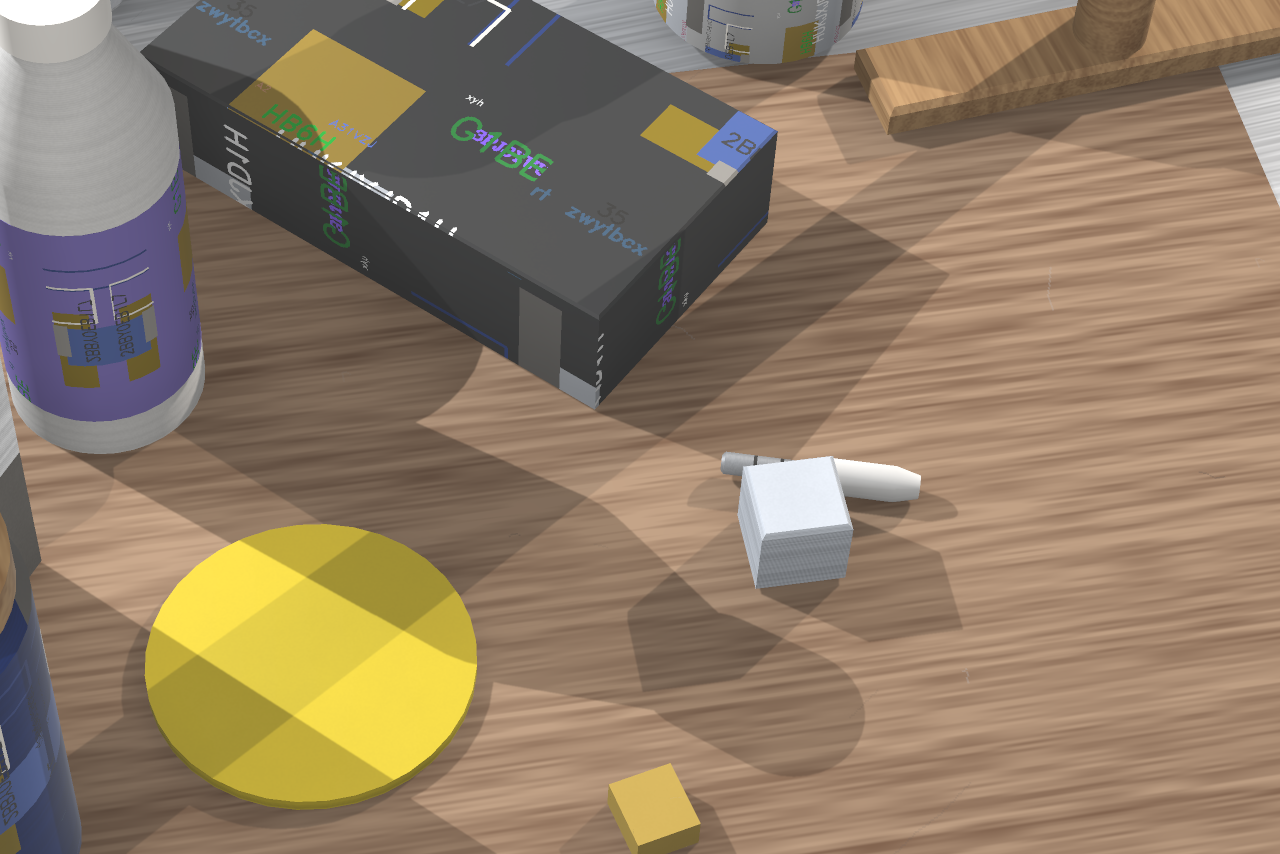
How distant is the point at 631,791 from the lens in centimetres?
76.4

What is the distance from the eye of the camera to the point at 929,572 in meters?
0.822

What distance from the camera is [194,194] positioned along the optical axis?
0.896m

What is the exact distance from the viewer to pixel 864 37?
95.1 cm

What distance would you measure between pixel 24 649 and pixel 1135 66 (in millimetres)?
429

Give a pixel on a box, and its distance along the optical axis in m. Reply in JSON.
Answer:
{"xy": [476, 165], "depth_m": 0.852}

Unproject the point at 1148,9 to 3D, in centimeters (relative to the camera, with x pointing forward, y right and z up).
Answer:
(92.0, 15.8, 13.0)

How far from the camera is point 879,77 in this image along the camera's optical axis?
92.2cm

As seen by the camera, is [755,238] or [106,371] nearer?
[106,371]

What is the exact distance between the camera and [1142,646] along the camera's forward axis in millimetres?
810

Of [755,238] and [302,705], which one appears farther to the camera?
[755,238]

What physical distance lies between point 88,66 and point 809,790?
0.262 meters

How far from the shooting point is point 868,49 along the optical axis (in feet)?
3.048

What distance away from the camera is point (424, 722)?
0.781 metres

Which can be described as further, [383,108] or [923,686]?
[383,108]

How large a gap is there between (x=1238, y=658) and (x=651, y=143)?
0.222 metres

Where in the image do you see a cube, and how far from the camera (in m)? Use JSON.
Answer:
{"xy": [794, 522], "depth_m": 0.799}

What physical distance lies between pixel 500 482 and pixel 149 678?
4.53 inches

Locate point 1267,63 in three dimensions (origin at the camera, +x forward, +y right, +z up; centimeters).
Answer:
(95.1, 20.1, 11.7)
